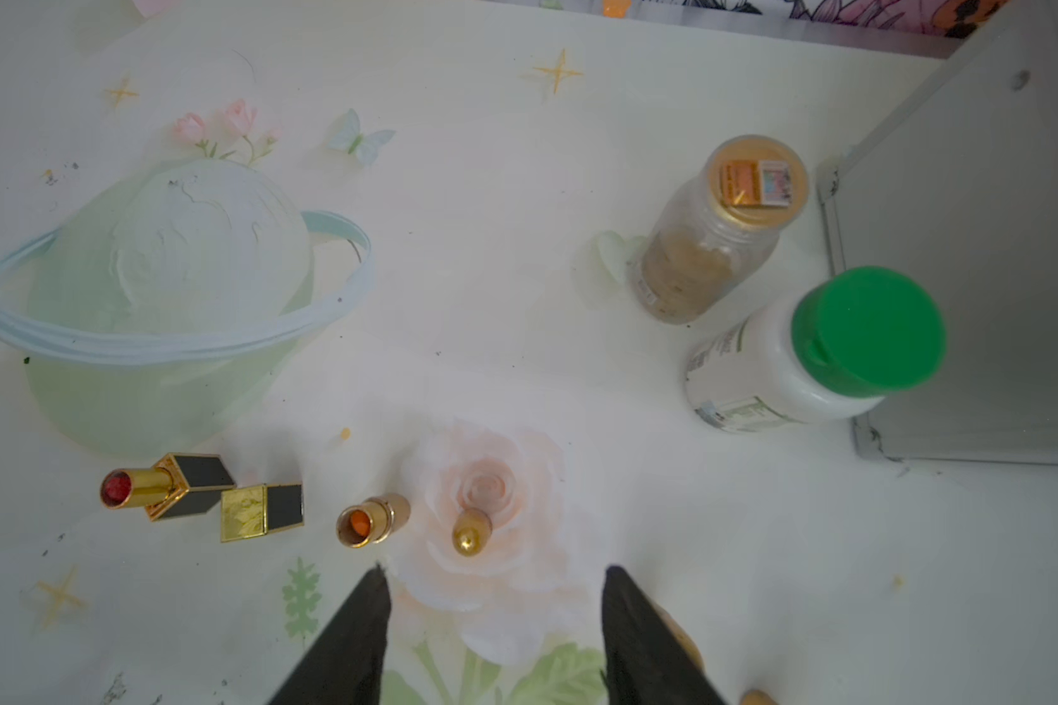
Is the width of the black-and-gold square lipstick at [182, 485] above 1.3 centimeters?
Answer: yes
